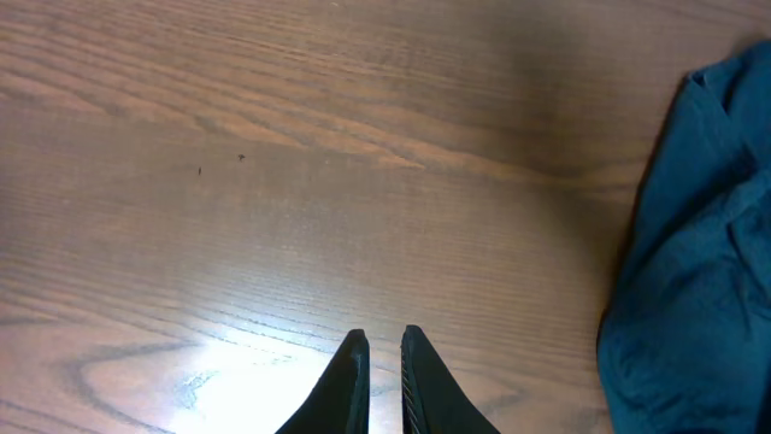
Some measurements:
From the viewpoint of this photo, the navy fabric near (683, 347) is 12.7 in away.
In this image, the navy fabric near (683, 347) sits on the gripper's right.
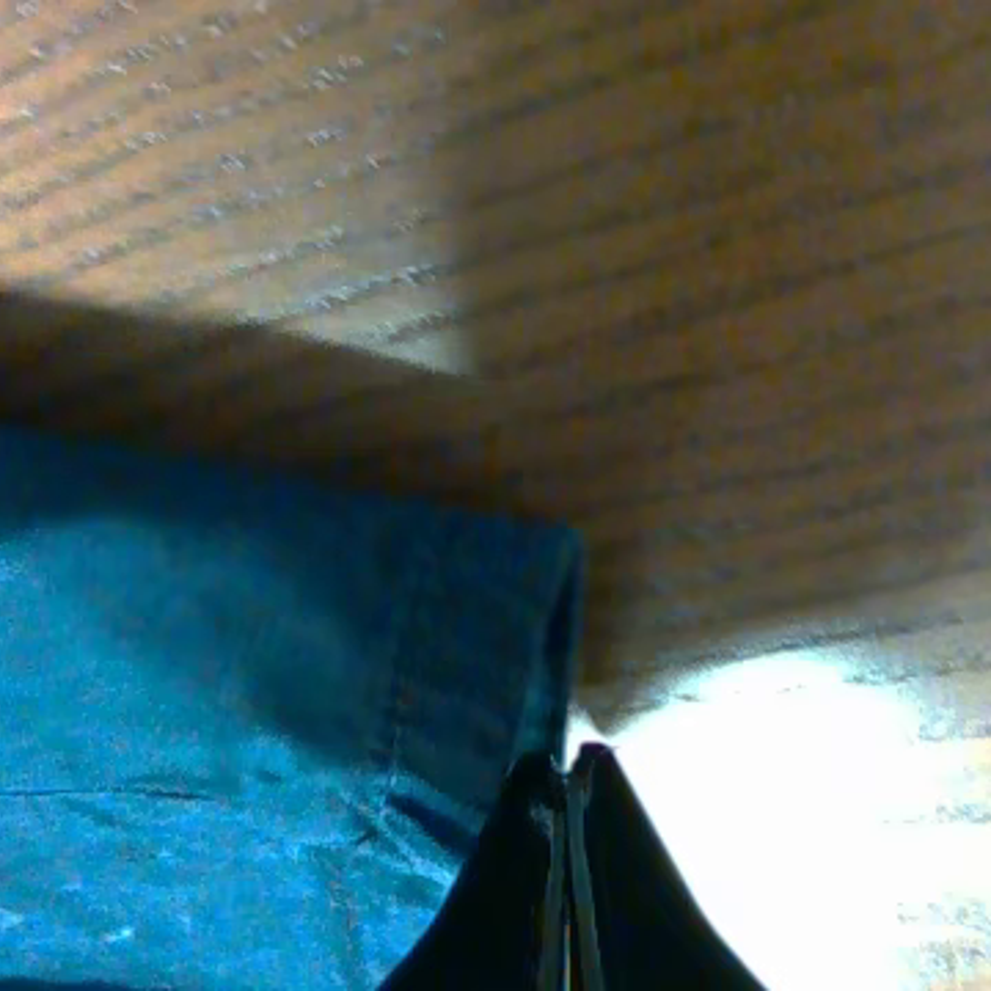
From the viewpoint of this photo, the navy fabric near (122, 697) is 4.1 in away.
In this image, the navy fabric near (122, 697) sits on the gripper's left.
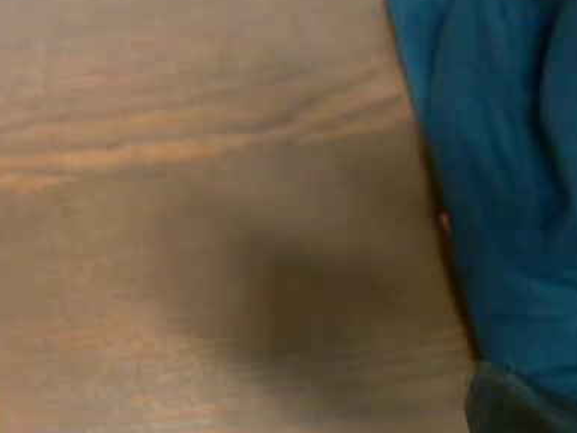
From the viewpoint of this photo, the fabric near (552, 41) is 10.7 in away.
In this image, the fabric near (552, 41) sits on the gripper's right.
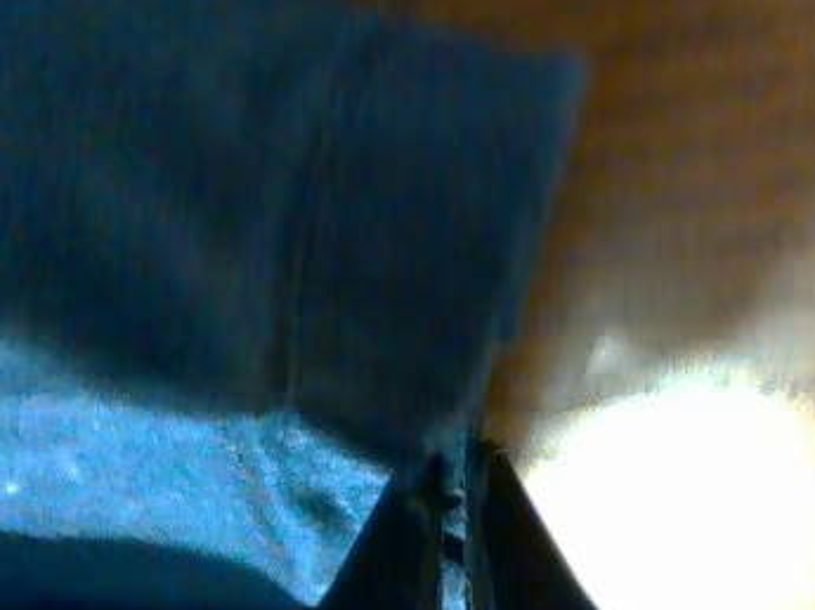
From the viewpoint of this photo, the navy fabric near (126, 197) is 3.2 in away.
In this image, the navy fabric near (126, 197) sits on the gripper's left.
